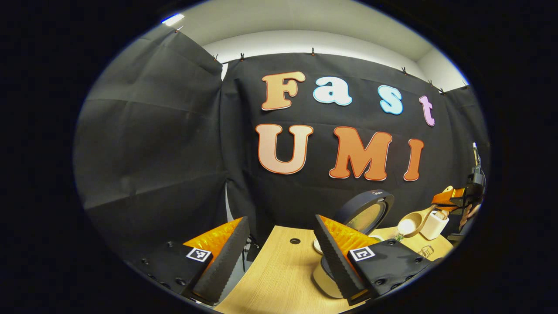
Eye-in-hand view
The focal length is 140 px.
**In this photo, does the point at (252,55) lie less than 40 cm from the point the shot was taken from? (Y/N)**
N.

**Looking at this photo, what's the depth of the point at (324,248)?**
About 10.0 cm.

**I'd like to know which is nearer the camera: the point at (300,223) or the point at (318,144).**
The point at (318,144).

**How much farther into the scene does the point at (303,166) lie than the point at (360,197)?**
About 47.3 cm.

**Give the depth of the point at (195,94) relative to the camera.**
About 58.8 cm.

